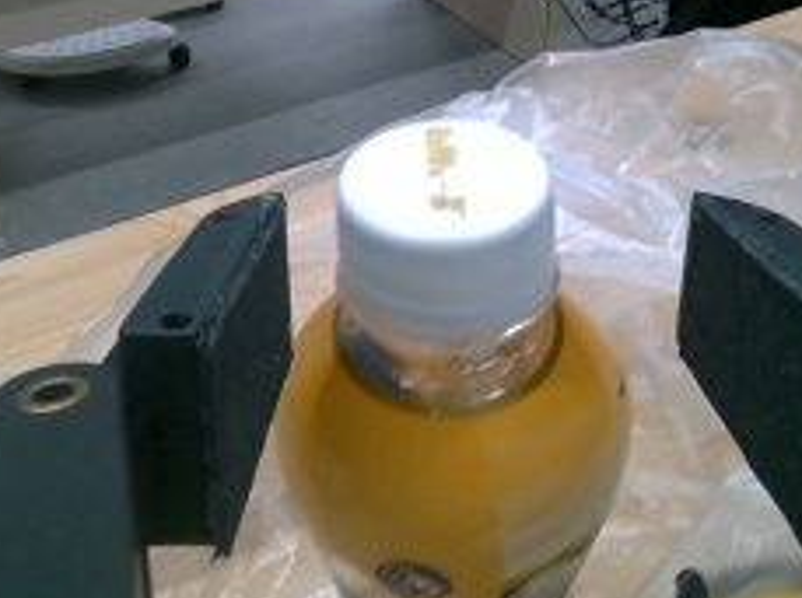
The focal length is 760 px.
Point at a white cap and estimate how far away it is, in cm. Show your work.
Location: (446, 180)
Edge pixels: (342, 233), (552, 225)
Apparent size = √((552 - 342)² + (233 - 225)²) = 210 px
True size ≈ 2.7 cm
Depth = focal length · true size / apparent size = 760 · 2.7 / 210 = 9.8 cm
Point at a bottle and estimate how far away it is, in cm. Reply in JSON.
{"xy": [453, 393], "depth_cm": 10.6}
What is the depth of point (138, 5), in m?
1.25
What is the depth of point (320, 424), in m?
0.10
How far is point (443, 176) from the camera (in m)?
0.10
